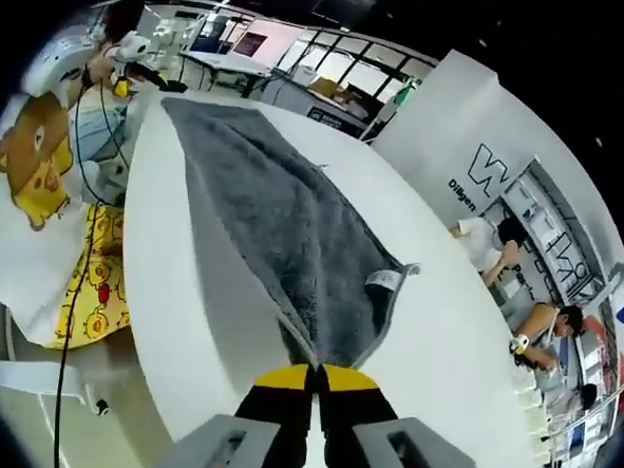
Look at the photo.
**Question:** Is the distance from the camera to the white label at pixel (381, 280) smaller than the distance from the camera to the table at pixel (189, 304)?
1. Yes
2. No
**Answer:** 2.

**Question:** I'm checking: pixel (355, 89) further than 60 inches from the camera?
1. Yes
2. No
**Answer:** 1.

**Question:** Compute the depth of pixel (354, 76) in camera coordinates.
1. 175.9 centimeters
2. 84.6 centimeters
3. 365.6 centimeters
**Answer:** 3.

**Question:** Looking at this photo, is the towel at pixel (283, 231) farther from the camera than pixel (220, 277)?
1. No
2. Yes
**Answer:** 2.

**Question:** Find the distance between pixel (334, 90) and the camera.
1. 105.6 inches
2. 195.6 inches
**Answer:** 1.

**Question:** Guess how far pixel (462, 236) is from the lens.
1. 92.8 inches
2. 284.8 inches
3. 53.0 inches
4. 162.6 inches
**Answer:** 3.

